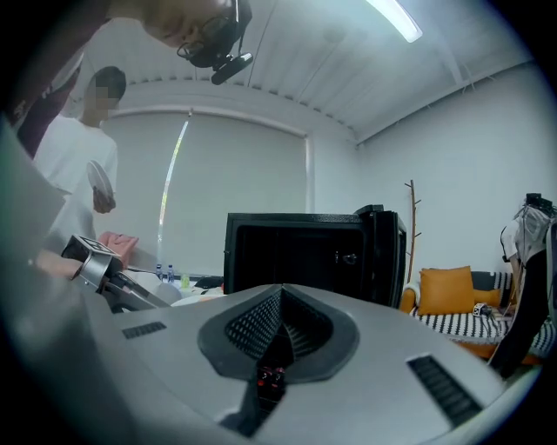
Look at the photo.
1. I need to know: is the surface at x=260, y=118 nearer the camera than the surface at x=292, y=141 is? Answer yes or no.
yes
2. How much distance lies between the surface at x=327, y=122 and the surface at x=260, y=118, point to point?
3.6 ft
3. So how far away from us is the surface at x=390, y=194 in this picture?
5.1 ft
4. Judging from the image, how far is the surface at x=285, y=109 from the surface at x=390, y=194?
6.3 ft
